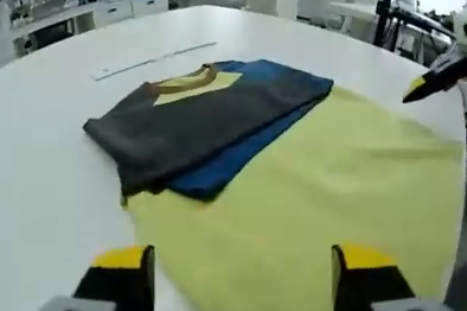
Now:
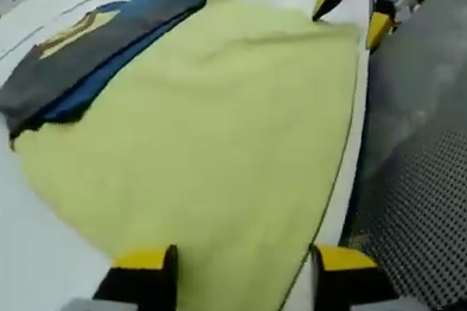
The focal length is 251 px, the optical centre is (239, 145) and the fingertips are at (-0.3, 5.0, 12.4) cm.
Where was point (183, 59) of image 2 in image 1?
[317, 162]
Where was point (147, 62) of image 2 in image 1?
[283, 154]
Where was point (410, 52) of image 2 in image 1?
out of view
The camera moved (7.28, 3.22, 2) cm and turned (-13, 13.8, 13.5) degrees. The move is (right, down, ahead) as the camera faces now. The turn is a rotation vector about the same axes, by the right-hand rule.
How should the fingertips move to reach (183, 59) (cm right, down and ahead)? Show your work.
Match in image 1: (317, 162)
Lens distortion: too large to triangulate
Depth ≈ 23.7 cm
Right of the camera ≈ -5.7 cm
Down from the camera ≈ -8.5 cm
Offset = (right, down, depth) − fingertips = (-5.7, -8.5, 23.7) − (-0.3, 5.0, 12.4) = (-5.4, -13.5, 11.3) cm
Between the fingers? no
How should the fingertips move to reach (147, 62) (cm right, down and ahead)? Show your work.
Match in image 1: (283, 154)
Lens distortion: too large to triangulate
Depth ≈ 23.5 cm
Right of the camera ≈ -9.5 cm
Down from the camera ≈ -8.5 cm
Offset = (right, down, depth) − fingertips = (-9.5, -8.5, 23.5) − (-0.3, 5.0, 12.4) = (-9.2, -13.5, 11.1) cm
Between the fingers? no
